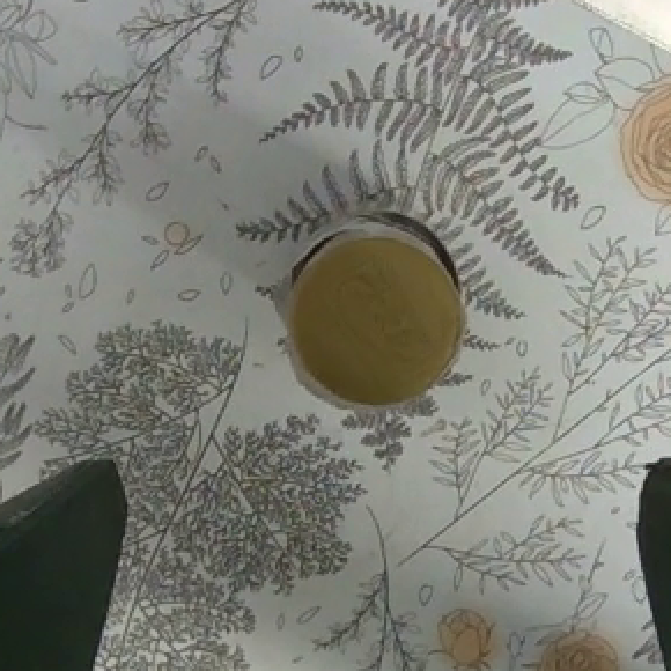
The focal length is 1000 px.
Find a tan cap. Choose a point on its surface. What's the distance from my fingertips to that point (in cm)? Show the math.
Where the fingertips would meet: at (376, 484), depth ≈ 14.9 cm
Tan cap: at (375, 297), depth ≈ 16.3 cm
Ahead = object depth - fingertip depth = 16.3 - 14.9 = 1.4 cm
Right of the fingertips ≈ 0.0 cm
Down from the fingertips ≈ -2.9 cm
Straight-line distance = √(ahead² + right² + down²) = √(1.4² + 0.0² + (-2.9)²) = 3.2 cm
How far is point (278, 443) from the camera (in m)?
0.322
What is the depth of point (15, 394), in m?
0.319
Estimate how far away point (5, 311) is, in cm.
31.5
